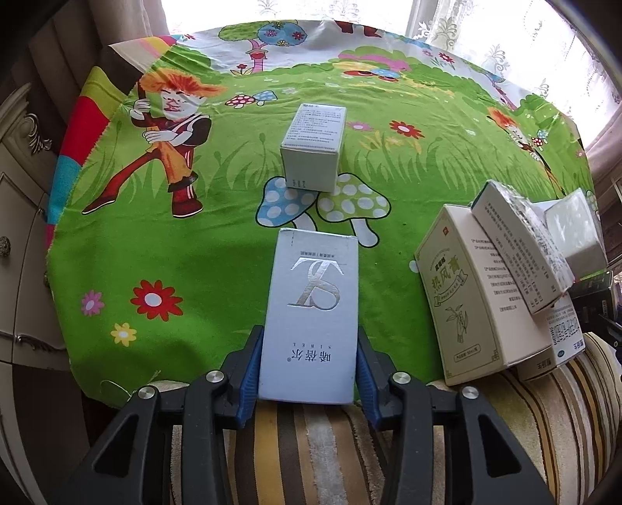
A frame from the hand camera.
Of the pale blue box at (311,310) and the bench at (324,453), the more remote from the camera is the pale blue box.
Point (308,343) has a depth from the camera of 10.0 cm.
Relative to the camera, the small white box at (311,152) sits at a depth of 14.4 cm.
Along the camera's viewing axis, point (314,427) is 8.8 cm out.
